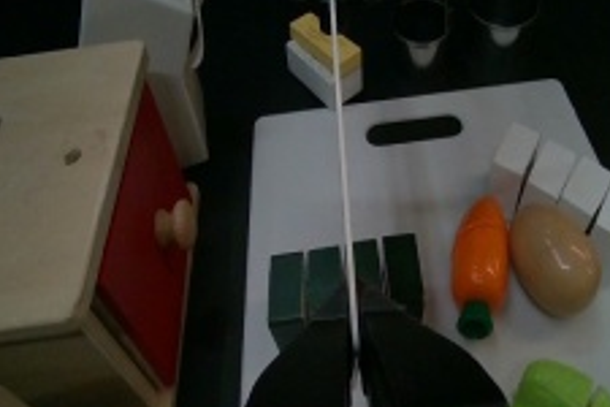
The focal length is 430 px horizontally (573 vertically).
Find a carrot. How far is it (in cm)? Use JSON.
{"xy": [481, 250], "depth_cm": 24.2}
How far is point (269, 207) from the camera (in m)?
0.312
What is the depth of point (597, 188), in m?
0.246
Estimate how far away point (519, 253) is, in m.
0.247
